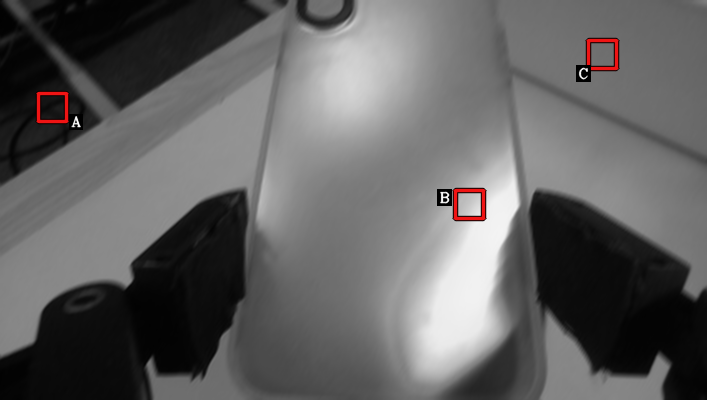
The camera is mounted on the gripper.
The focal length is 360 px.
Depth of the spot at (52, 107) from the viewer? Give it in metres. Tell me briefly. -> About 1.293 meters from the camera.
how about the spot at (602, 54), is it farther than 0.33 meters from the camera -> Nope.
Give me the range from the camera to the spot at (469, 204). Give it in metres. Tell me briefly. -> Depth: 0.083 meters.
